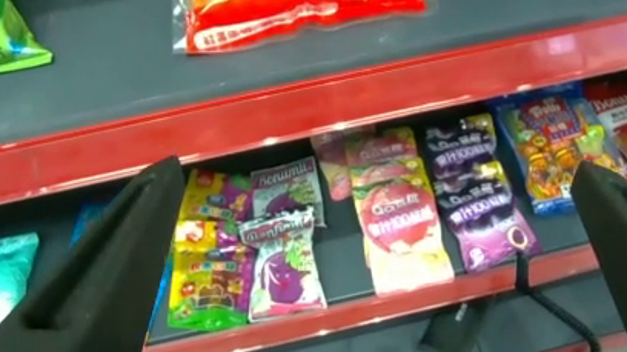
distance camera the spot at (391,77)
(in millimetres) 355mm
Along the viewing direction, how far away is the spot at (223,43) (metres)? 0.378m
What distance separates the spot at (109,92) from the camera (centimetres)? 36.6cm
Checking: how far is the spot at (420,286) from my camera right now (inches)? 26.7in
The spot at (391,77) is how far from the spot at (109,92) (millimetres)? 197mm
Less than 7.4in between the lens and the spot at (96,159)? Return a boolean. false
